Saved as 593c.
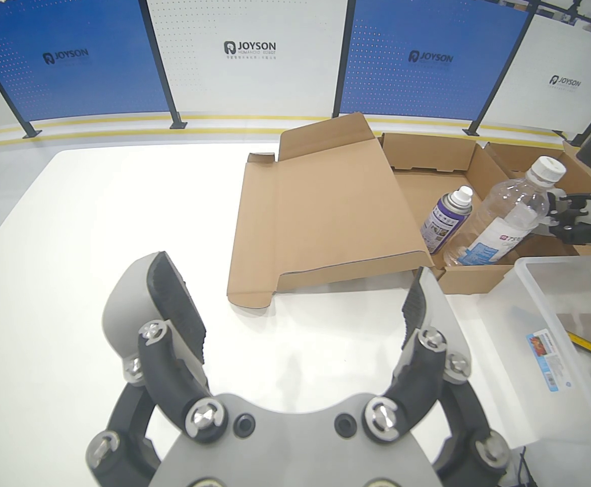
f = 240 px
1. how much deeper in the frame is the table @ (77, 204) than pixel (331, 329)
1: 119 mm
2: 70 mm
1: 119 mm
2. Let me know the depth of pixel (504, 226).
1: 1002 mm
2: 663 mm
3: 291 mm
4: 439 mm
3: 291 mm
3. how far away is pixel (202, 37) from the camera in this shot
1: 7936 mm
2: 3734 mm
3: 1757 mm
3: 1757 mm
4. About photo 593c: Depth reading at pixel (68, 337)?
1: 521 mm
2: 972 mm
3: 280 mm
3: 280 mm
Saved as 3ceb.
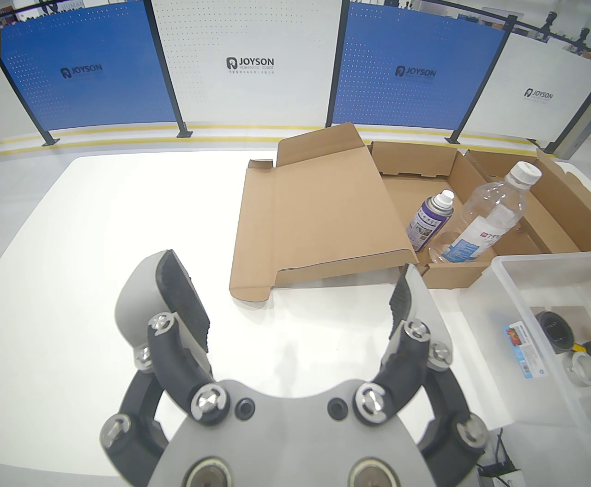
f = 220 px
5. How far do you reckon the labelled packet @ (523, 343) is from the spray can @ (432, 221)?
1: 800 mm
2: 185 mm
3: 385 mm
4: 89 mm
2: 185 mm
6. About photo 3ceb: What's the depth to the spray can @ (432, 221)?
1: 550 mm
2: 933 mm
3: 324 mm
3: 324 mm
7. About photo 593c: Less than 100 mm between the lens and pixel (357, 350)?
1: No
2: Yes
1: No
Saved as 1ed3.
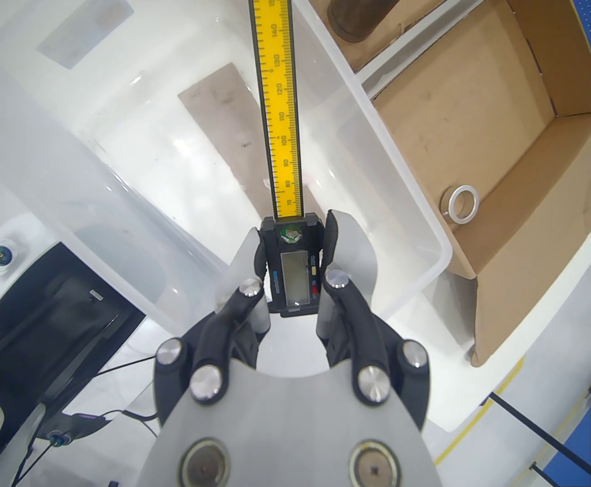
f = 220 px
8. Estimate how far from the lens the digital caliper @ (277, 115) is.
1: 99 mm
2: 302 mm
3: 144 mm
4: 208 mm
1: 99 mm
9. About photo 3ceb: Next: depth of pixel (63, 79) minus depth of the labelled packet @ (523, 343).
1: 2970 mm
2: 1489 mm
2: 1489 mm
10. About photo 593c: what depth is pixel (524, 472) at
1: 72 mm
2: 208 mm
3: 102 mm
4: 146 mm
2: 208 mm
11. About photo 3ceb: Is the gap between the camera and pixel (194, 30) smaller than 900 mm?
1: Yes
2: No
2: No
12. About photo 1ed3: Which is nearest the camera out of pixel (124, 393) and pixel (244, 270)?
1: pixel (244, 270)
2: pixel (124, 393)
1: pixel (244, 270)
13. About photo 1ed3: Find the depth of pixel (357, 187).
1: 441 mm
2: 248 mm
2: 248 mm
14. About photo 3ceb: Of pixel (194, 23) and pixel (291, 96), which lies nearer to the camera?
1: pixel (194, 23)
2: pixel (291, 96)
1: pixel (194, 23)
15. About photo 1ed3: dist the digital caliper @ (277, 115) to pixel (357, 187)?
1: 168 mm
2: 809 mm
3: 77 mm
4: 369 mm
1: 168 mm
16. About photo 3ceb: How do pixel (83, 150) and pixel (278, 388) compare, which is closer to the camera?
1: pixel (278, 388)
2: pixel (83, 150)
1: pixel (278, 388)
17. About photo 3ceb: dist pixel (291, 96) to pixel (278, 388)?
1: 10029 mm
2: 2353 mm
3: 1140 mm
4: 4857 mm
2: 2353 mm
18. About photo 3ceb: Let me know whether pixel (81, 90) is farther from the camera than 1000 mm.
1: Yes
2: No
1: Yes
